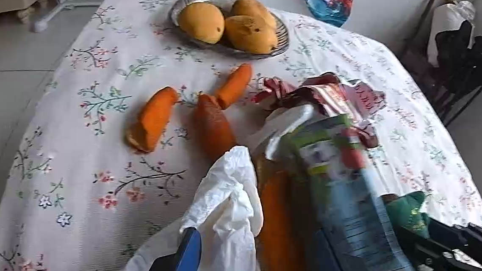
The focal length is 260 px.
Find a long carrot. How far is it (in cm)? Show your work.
Location: (214, 129)
Endpoints: (197, 132), (226, 118)
Apparent size = √((226 − 197)² + (132 − 118)²) = 32 px
True size ≈ 2.3 cm
Distance from the camera = focal length × true size ÷ apparent size = 260 × 2.3 ÷ 32 = 18.7 cm
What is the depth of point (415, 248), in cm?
15.0
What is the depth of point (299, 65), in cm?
29.1
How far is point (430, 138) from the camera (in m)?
0.30
